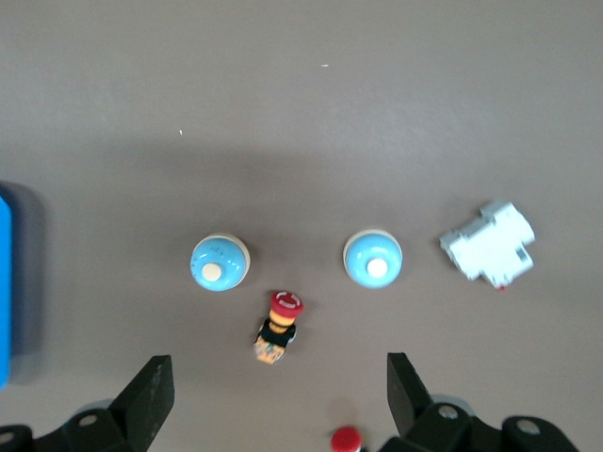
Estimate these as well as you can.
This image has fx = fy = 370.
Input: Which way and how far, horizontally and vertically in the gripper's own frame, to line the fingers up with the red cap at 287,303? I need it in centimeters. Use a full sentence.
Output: In gripper coordinates, pointing the fingers straight at the red cap at 287,303 calls for a shift of 0.4 cm to the left and 5.1 cm down.
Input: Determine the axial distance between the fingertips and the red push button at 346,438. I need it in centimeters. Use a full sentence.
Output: Counting only the direction the gripper points, the red push button at 346,438 is ahead of the jaw tips by 25.2 cm.
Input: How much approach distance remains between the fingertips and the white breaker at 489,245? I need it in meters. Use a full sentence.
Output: The forward distance from the fingertips along the approach axis to the white breaker at 489,245 is 0.200 m.
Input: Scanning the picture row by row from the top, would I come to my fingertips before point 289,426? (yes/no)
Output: Yes.
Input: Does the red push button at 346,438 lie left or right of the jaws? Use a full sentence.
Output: In this image, the red push button at 346,438 sits on the gripper's right.
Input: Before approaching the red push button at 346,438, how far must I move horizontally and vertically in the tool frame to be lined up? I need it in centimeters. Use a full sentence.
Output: To center the red push button at 346,438 on the tool axis, the gripper moves 6.5 cm to the right and 22.8 cm down.
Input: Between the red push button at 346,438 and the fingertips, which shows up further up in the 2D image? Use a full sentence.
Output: The fingertips are further up in the 2D image.
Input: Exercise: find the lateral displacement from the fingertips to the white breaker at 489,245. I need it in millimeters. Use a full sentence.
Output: The arm's lateral step to align the jaws with the white breaker at 489,245 is 198 mm to the right.
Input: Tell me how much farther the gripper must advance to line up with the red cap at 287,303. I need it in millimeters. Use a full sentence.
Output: Ignoring sideways offset, the red cap at 287,303 is ahead of the fingertips along the gripper's pointing direction by 231 mm.
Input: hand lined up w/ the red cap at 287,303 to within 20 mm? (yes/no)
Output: No
